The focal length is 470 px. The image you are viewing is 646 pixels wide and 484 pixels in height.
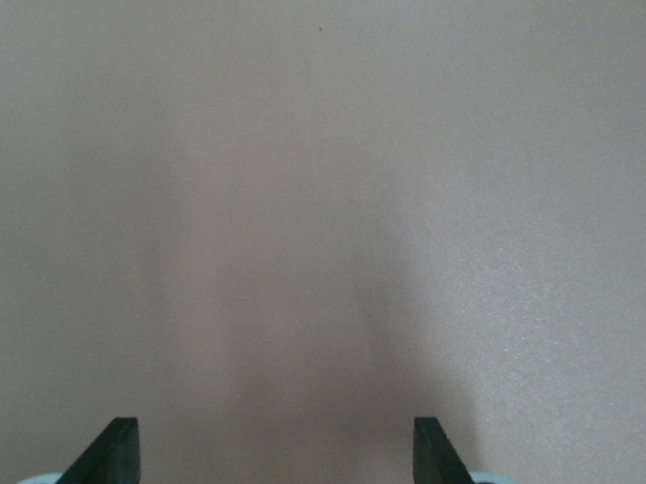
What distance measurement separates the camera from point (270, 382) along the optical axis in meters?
0.189

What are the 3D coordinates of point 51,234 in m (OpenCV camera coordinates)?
(-0.131, -0.004, 0.218)

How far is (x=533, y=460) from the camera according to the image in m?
0.168

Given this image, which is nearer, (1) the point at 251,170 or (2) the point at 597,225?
(2) the point at 597,225

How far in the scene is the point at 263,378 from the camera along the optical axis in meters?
0.190

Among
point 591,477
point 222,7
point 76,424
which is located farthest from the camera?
point 222,7

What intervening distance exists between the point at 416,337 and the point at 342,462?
5.6 cm

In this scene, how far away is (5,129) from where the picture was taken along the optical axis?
0.233m

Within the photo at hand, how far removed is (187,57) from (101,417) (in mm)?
170

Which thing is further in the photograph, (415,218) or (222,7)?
(222,7)

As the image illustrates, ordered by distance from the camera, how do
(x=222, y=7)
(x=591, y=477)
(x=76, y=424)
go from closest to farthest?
1. (x=591, y=477)
2. (x=76, y=424)
3. (x=222, y=7)

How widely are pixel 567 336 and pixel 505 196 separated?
0.057 m

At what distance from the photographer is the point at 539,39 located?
19.4cm

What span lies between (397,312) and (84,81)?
0.620 feet

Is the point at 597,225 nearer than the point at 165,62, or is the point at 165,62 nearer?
the point at 597,225

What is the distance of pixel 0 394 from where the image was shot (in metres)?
0.209

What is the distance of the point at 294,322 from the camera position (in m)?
0.192

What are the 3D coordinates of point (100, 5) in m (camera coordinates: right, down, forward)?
(-0.114, -0.121, 0.235)

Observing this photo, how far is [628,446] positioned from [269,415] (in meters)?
0.130

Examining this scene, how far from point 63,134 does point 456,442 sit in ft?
0.741

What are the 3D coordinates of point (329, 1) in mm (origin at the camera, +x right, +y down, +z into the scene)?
(3, -109, 213)

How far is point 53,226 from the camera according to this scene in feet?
0.718

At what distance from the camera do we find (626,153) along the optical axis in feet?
0.594
